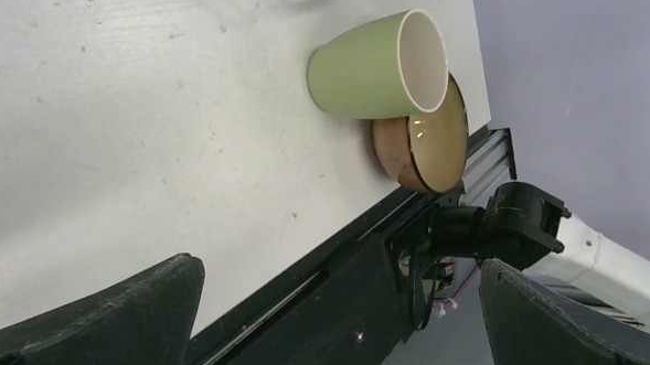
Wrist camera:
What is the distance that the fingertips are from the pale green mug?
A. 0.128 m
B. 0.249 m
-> B
